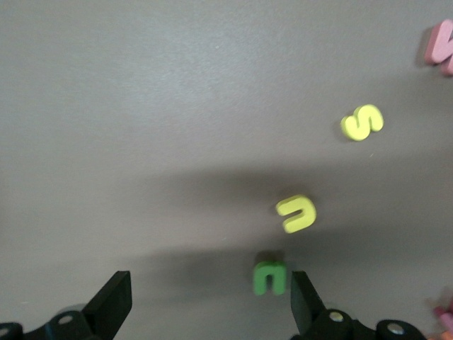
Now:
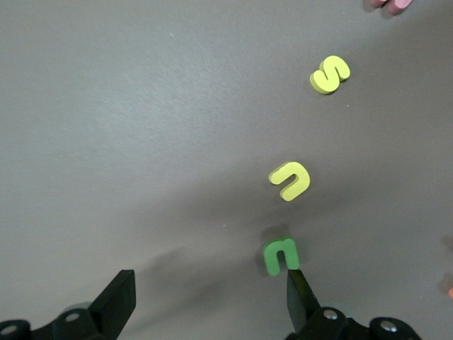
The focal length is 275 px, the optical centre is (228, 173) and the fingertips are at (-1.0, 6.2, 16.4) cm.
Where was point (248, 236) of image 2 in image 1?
[244, 254]
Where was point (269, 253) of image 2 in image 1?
[259, 275]
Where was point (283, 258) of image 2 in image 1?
[271, 282]
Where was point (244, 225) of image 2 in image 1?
[243, 243]
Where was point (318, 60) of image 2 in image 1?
[355, 105]
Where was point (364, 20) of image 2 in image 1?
[412, 75]
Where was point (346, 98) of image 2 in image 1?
[372, 148]
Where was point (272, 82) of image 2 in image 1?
[303, 116]
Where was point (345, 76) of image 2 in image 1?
[376, 128]
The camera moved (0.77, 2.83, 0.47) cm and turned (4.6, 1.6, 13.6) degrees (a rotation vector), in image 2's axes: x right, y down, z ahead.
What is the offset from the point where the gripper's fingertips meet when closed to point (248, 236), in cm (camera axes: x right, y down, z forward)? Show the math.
Match in image 1: (244, 254)
Lens distortion: small
Without the rotation = (244, 254) rotated by (-4.6, -1.6, -13.6) degrees = (258, 273)
Disparity in y = 273 - 236 = 37 px
Pixels from centre = 273 - 173 = 100 px
Depth = (focal length * move down - pixels from centre * move ahead) / disparity = (275 * 2.83 - 100 * 0.47) / 37 = (778.25 - 47) / 37 = 731.25 / 37 = 19.8 cm
Right of the camera = (x - centre x) * depth / focal length = (248 - 228) * 19.8 / 275 = 1.4 cm
Down from the camera = (y - centre y) * depth / focal length = (236 - 173) * 19.8 / 275 = 4.5 cm
From the fingertips = (right, down, depth) - fingertips = (1.4, 4.5, 19.8) - (-1.0, 6.2, 16.4) = (2.4, -1.7, 3.4) cm
Between the fingers? no
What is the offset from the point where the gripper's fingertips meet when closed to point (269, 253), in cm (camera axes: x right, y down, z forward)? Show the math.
Match in image 1: (259, 275)
Lens distortion: small
Without the rotation = (259, 275) rotated by (-4.6, -1.6, -13.6) degrees = (279, 291)
Disparity in y = 291 - 253 = 38 px
Pixels from centre = 291 - 173 = 118 px
Depth = (focal length * move down - pixels from centre * move ahead) / disparity = (275 * 2.83 - 118 * 0.47) / 38 = (778.25 - 55.46) / 38 = 722.79 / 38 = 19.0 cm
Right of the camera = (x - centre x) * depth / focal length = (269 - 228) * 19.0 / 275 = 2.8 cm
Down from the camera = (y - centre y) * depth / focal length = (253 - 173) * 19.0 / 275 = 5.5 cm
From the fingertips = (right, down, depth) - fingertips = (2.8, 5.5, 19.0) - (-1.0, 6.2, 16.4) = (3.8, -0.7, 2.6) cm
Between the fingers? no
